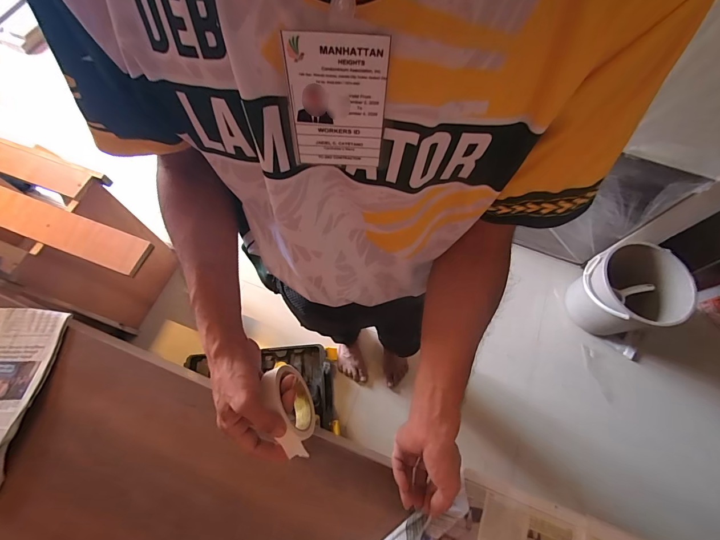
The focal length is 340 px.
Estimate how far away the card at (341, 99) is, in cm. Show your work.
Edges: (335, 32), (335, 166)
Real span ≈ 8.2 cm
Span in pixels = 166 - 32 = 134 px
Distance = focal length · real span / span in pixels = 340 · 8.2 / 134 = 20.8 cm
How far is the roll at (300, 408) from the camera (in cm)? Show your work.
Edges: (279, 363), (304, 458)
Real span ≈ 13.0 cm
Span in pixels = √((304 - 279)² + (458 - 363)²) = 98 px
Distance = focal length · real span / span in pixels = 340 · 13.0 / 98 = 45.1 cm
